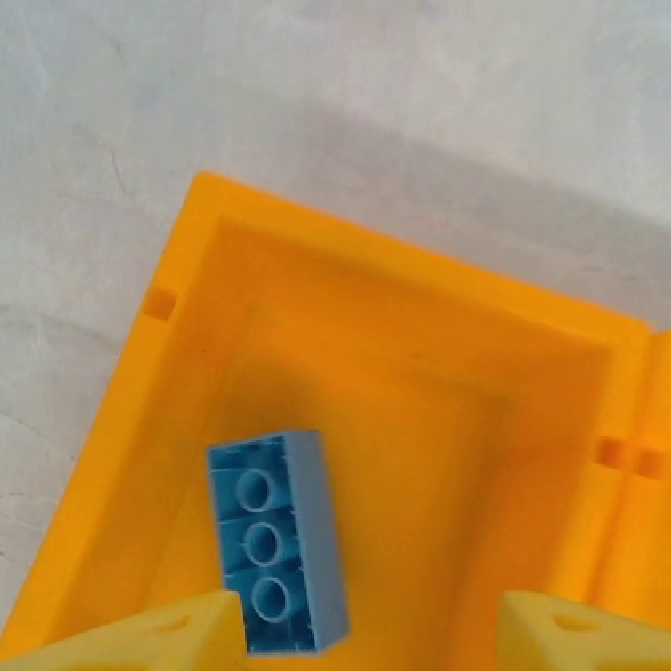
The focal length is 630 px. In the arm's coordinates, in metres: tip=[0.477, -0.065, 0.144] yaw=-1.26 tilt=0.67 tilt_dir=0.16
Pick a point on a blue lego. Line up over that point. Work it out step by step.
Blue lego: pixel (276, 543)
Going straight down, the gripper lands at: (330, 570)
Gap right in the picture ≈ -0.016 m
Gap up in the picture ≈ 0.008 m
Picture right, in the arm's axes = (cos(yaw), sin(yaw)) = (cos(-1.26), sin(-1.26)) = (0.306, -0.952)
Picture up, in the arm's axes = (-sin(yaw), cos(yaw)) = (0.952, 0.306)
Move = gap right × picture right + gap up × picture up = -0.016 × (0.306, -0.952) + 0.008 × (0.952, 0.306) = (0.003, 0.018) m
New position = tip + move = (0.477, -0.065) + (0.003, 0.018) = (0.480, -0.047) m
Length of the move = √(0.003² + 0.018²) = 0.018 m
Lined up already (within 0.02 m)? 0.018 < 0.02, so yes
